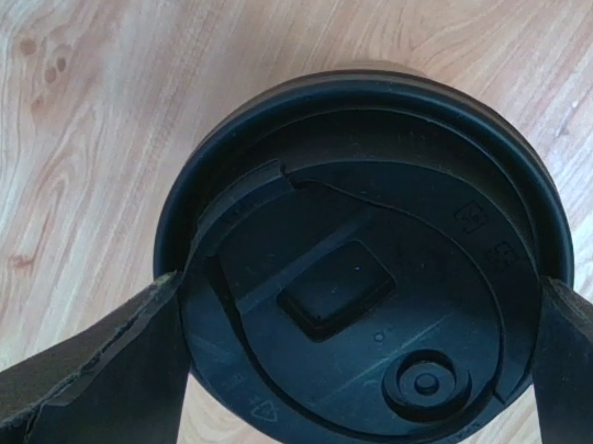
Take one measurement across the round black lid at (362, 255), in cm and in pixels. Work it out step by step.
True span ≈ 8.3 cm
Endpoints: (285, 443), (433, 82)
Apparent span = √((433 - 285)² + (443 - 82)²) = 390 px
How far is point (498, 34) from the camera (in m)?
0.220
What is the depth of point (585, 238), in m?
0.246
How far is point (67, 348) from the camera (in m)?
0.103
